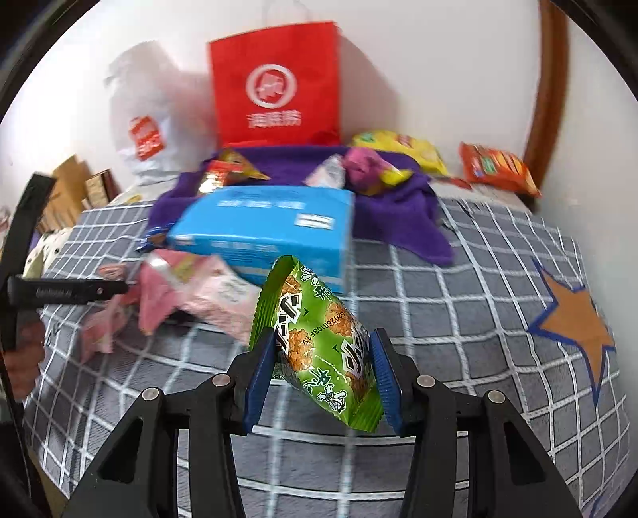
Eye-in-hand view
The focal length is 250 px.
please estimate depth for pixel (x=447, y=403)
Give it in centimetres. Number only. 6.2
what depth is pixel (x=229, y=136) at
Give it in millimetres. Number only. 396
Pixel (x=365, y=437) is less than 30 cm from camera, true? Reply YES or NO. YES
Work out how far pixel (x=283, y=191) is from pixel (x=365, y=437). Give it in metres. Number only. 0.204
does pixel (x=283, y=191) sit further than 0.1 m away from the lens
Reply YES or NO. YES
